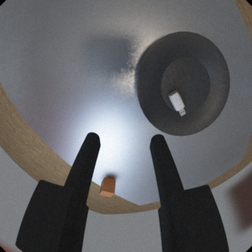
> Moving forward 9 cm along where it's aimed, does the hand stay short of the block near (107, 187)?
No
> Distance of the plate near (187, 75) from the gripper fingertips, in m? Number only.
0.117
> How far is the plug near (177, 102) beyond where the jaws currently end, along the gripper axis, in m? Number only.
0.046
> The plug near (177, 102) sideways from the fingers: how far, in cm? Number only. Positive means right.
+6.7
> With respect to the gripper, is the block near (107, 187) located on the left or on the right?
left
